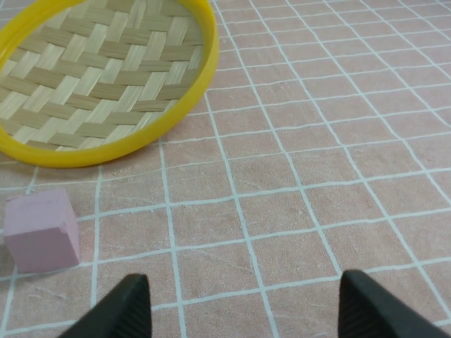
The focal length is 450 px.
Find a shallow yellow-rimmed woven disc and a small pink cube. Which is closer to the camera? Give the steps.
Shallow yellow-rimmed woven disc: at (105, 73), depth ≈ 41.9 cm
Small pink cube: at (41, 230), depth ≈ 25.6 cm
Comparison: 25.6 < 41.9
Closer: small pink cube
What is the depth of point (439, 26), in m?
0.529
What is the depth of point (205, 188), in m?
0.330
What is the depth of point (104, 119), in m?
0.380
